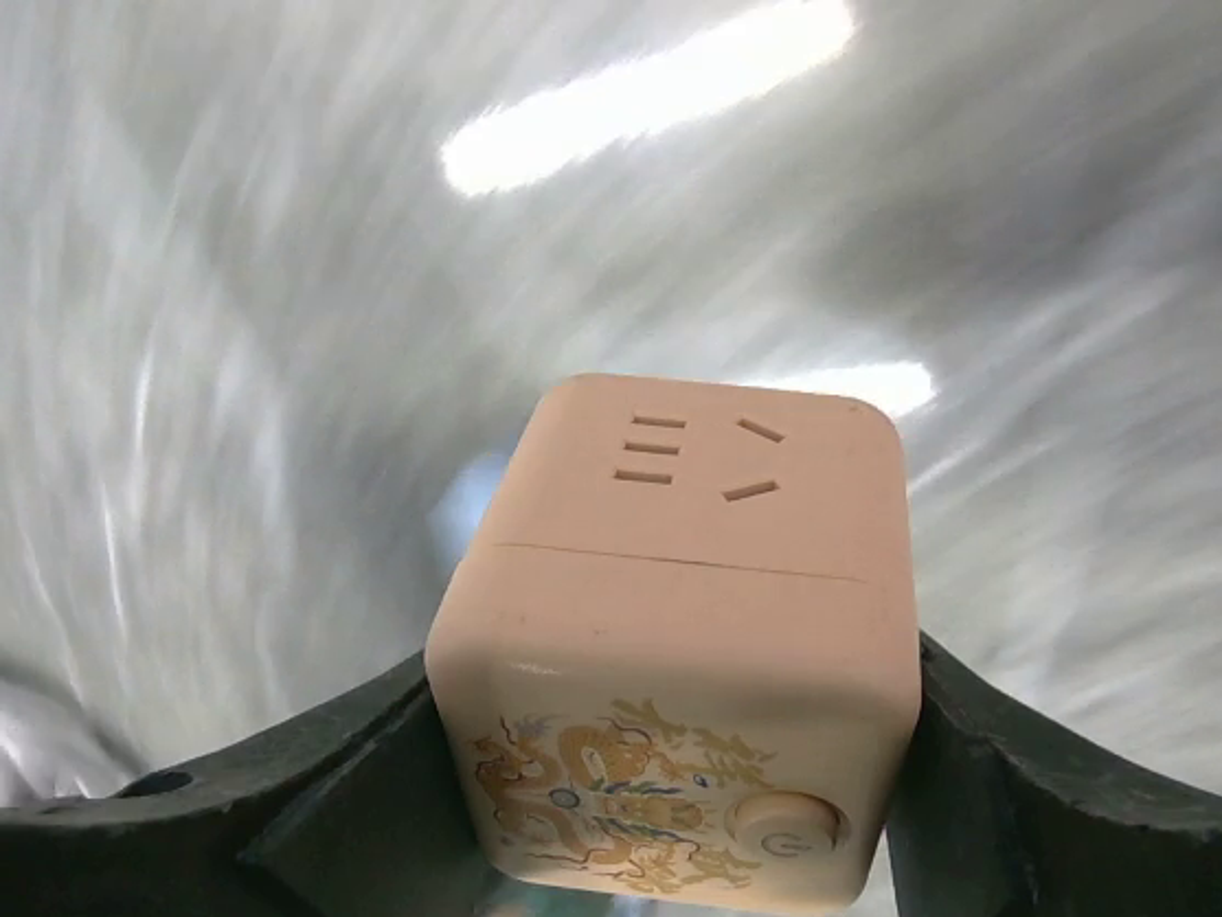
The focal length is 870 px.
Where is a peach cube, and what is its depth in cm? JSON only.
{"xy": [683, 637], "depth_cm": 9.8}
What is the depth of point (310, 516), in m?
0.30
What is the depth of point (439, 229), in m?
0.23
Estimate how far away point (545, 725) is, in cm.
10.3
